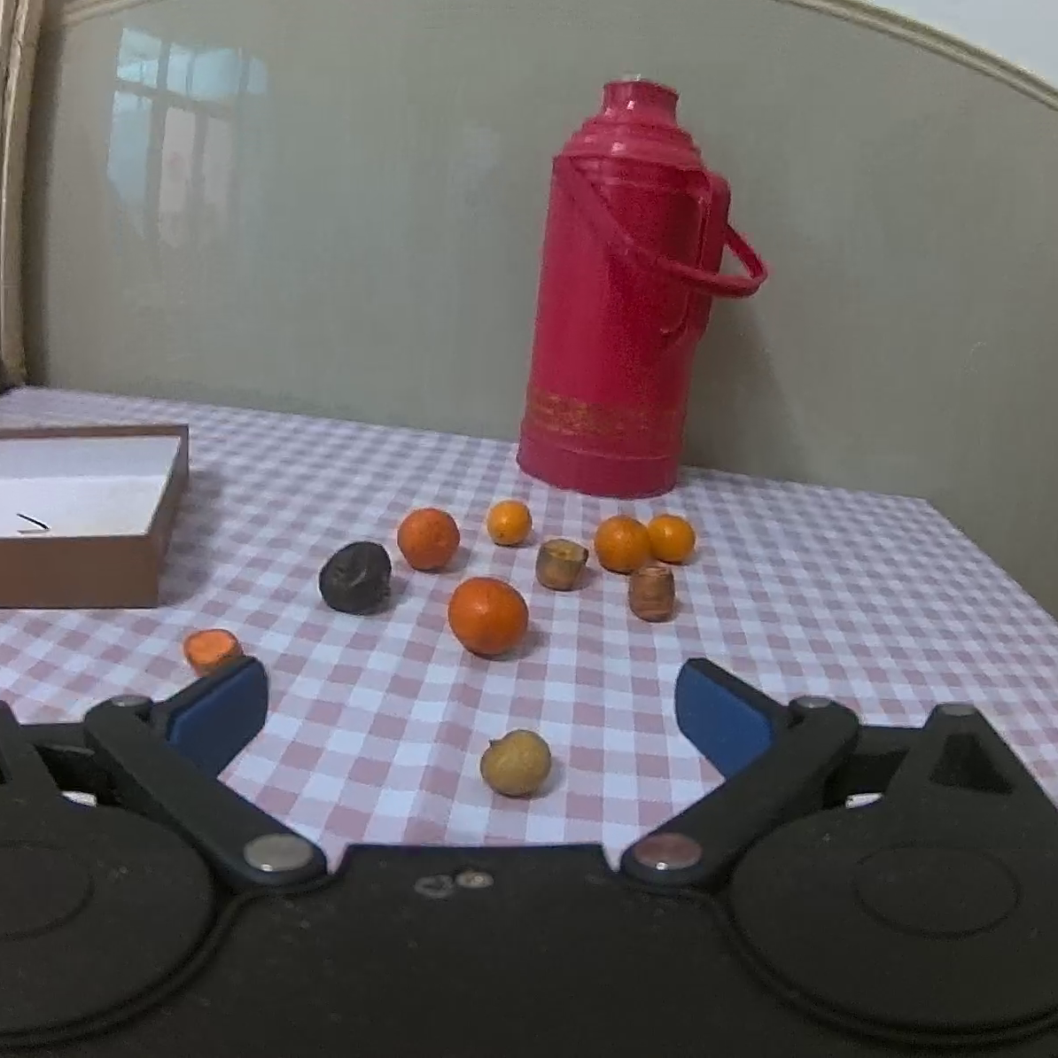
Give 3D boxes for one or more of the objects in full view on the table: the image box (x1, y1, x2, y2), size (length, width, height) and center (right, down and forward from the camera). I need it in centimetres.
- small yellow-brown fruit: [480, 729, 552, 797]; [2.7, 1.5, 2.4]; [-0.4, 9.6, 25.1] cm

